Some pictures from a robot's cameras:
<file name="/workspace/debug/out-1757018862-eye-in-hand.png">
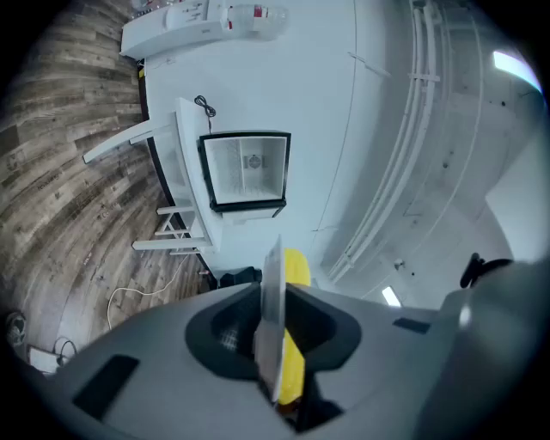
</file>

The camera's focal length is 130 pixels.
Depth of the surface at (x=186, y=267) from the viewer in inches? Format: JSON {"answer_in": 60.4}
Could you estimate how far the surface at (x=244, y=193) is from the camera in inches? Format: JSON {"answer_in": 33.3}
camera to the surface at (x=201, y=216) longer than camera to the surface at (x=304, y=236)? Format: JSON {"answer": false}
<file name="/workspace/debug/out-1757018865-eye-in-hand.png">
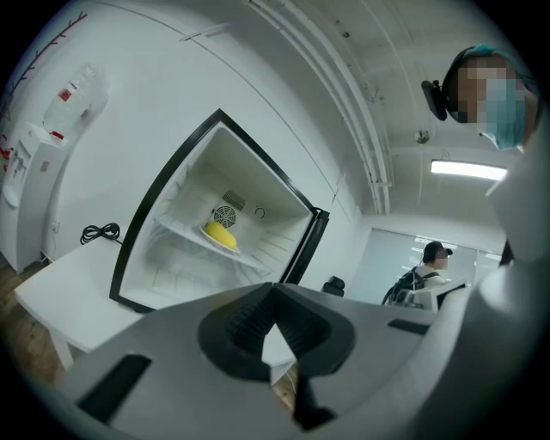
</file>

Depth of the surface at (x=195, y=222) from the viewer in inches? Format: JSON {"answer_in": 15.8}
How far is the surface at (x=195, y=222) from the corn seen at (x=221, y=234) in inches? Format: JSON {"answer_in": 5.8}
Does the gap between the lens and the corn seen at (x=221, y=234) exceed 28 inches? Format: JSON {"answer": false}
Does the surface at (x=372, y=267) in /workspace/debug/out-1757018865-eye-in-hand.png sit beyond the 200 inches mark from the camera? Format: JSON {"answer": false}
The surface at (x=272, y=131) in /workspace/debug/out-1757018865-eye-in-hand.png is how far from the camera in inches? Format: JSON {"answer_in": 40.5}
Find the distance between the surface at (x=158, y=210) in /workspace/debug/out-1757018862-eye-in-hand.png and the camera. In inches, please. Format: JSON {"answer_in": 42.3}
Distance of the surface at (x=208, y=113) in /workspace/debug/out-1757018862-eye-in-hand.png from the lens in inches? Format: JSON {"answer_in": 25.3}
